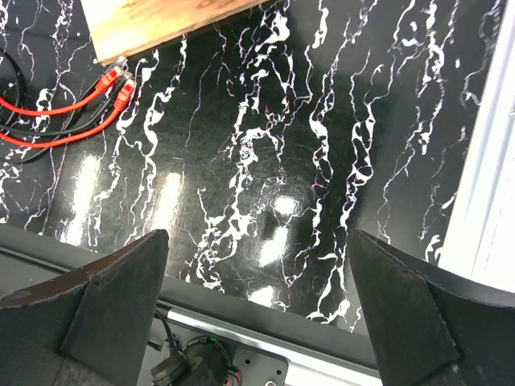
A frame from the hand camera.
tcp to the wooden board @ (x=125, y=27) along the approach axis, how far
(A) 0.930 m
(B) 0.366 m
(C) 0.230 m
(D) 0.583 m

(B) 0.366 m

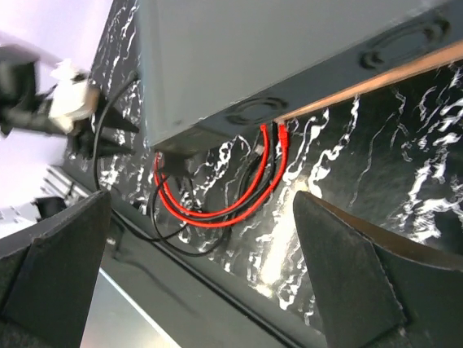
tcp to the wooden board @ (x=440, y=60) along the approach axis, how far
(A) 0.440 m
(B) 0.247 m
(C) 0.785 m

(B) 0.247 m

